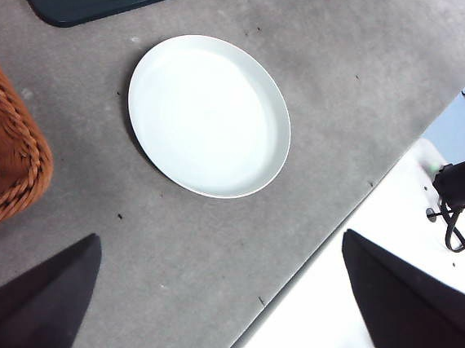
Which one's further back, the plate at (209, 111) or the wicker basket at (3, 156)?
The plate
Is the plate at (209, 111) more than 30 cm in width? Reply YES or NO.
NO
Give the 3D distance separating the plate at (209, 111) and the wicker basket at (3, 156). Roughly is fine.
20 cm
